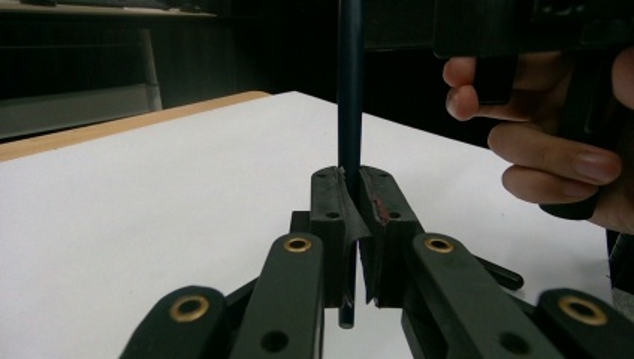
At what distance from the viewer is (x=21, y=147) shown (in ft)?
1.242

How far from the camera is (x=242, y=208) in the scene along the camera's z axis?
0.286 meters

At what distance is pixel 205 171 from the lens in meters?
0.337

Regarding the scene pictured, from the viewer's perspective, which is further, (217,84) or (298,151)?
(217,84)

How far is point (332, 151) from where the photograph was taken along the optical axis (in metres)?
0.406

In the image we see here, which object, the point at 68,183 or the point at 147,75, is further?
the point at 147,75

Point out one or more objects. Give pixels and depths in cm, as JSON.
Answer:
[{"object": "brush handle", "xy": [350, 90], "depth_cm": 8.5}]

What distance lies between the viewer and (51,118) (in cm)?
139.3

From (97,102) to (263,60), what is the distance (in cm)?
80.9

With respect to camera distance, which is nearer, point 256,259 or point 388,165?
point 256,259

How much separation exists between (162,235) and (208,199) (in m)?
0.057

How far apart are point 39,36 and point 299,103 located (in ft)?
4.499

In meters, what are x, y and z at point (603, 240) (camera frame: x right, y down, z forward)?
(0.263, 0.056, 0.295)

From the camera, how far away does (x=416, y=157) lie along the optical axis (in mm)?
412

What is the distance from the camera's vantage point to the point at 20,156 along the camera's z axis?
1.170 ft

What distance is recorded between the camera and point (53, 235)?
235 millimetres

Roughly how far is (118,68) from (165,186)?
1550 mm

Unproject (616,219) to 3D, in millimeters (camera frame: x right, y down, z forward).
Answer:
(156, 21, 167)
